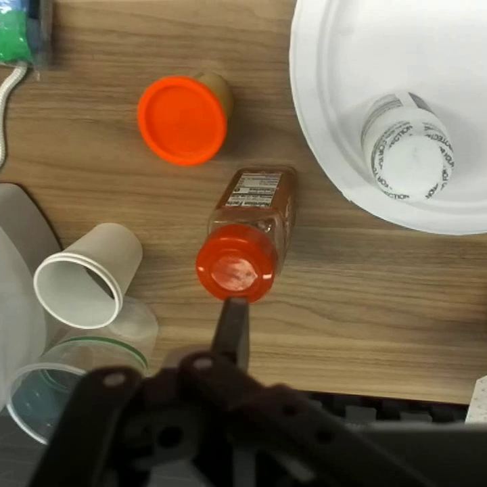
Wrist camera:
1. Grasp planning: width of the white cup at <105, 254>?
8.0 cm
